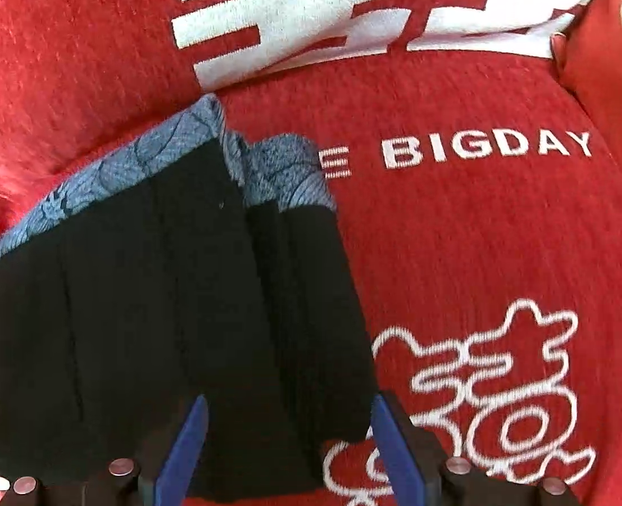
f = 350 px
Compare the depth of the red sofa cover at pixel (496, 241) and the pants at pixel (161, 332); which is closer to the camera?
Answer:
the pants
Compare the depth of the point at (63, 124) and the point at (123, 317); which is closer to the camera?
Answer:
the point at (123, 317)
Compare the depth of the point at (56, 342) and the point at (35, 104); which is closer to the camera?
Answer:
the point at (56, 342)
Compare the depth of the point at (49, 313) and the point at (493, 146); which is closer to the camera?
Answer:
the point at (49, 313)
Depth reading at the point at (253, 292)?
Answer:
about 14.4 centimeters
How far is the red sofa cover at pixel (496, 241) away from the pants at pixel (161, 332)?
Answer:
about 19.9 centimeters
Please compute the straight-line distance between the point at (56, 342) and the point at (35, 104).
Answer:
about 18.8 centimeters
